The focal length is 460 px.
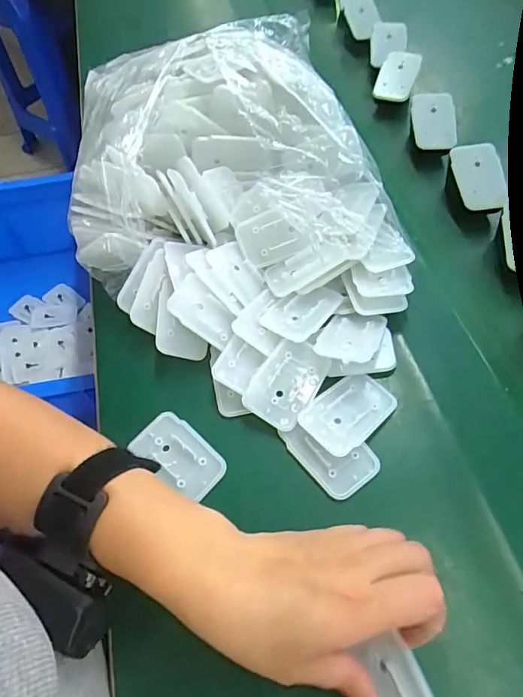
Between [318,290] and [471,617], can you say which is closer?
[471,617]

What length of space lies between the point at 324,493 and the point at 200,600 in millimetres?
119

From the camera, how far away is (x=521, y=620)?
26.2cm

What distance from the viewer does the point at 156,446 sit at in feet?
1.115

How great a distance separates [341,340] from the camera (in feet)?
1.154

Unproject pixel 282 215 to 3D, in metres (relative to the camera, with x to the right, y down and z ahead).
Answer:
(0.018, -0.109, 0.380)

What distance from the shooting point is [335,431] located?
0.322 meters

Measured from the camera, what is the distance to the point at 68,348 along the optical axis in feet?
2.173

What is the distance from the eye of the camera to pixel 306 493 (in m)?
0.311

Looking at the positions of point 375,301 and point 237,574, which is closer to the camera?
point 237,574

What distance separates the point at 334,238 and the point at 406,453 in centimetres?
17.7

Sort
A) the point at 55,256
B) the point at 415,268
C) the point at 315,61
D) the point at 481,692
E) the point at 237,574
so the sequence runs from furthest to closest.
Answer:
1. the point at 55,256
2. the point at 315,61
3. the point at 415,268
4. the point at 481,692
5. the point at 237,574

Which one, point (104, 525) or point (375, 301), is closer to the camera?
point (104, 525)

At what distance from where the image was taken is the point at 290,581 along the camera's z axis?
8.65 inches

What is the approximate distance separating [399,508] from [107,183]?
331 millimetres

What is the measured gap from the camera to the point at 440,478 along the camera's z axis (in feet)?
1.025

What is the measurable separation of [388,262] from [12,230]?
2.101ft

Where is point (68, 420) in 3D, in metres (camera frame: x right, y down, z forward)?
(-0.122, 0.046, 0.293)

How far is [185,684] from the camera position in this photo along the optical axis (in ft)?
0.855

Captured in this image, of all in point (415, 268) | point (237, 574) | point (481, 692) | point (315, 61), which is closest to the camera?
point (237, 574)

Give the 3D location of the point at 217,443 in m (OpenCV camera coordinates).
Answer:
(-0.032, 0.069, 0.338)

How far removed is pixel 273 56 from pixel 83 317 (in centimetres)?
48.2

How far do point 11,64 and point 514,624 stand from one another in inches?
69.45
